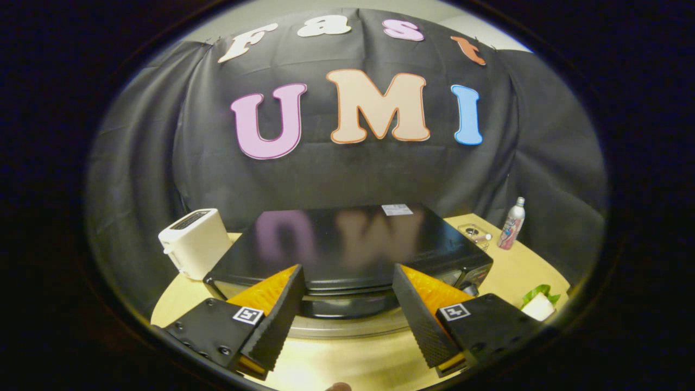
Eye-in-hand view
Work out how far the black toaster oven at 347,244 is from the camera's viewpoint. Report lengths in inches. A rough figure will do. The camera is separated from the black toaster oven at 347,244 by 8 in.
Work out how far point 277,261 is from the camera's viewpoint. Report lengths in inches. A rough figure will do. The camera is separated from point 277,261 by 7 in.
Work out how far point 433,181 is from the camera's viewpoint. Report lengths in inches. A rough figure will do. The camera is separated from point 433,181 by 25 in.
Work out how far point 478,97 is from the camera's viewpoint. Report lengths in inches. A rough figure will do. The camera is separated from point 478,97 by 20 in.
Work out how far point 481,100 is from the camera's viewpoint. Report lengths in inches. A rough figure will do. The camera is separated from point 481,100 by 20 in.
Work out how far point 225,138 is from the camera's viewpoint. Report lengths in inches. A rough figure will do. The camera is separated from point 225,138 by 20 in.
